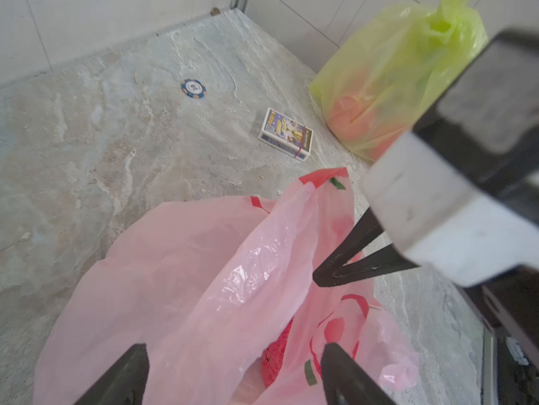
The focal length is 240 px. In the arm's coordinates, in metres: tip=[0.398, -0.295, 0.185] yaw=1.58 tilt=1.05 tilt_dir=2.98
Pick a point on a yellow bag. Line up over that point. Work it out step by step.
Yellow bag: at (386, 76)
Where the gripper would land: (187, 362)
Gap right in the image ≈ 0.248 m
Gap up in the image ≈ 0.350 m
Image right, in the arm's axes = (cos(yaw), sin(yaw)) = (cos(1.58), sin(1.58)) = (-0.009, 1.000)
Image up, in the arm's axes = (-sin(yaw), cos(yaw)) = (-1.000, -0.009)
Move = gap right × image right + gap up × image up = 0.248 × (-0.009, 1.000) + 0.350 × (-1.000, -0.009) = (-0.352, 0.245) m
New position = tip + move = (0.398, -0.295) + (-0.352, 0.245) = (0.046, -0.050) m
Distance to move = √((-0.352)² + 0.245²) = 0.429 m
Lined up before the move (within 0.02 m)? 0.429 ≥ 0.02, so no
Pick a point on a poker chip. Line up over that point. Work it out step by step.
Poker chip: at (192, 87)
Where the gripper would land: (187, 362)
Gap right in the image ≈ -0.033 m (measured parallel to the ground, though from here the point appears right of the landing spot)
Gap up in the image ≈ 0.361 m
Image right, in the arm's axes = (cos(yaw), sin(yaw)) = (cos(1.58), sin(1.58)) = (-0.009, 1.000)
Image up, in the arm's axes = (-sin(yaw), cos(yaw)) = (-1.000, -0.009)
Move = gap right × image right + gap up × image up = -0.033 × (-0.009, 1.000) + 0.361 × (-1.000, -0.009) = (-0.361, -0.036) m
New position = tip + move = (0.398, -0.295) + (-0.361, -0.036) = (0.037, -0.331) m
Distance to move = √((-0.361)² + (-0.036)²) = 0.363 m
Lined up before the move (within 0.02 m)? 0.363 ≥ 0.02, so no
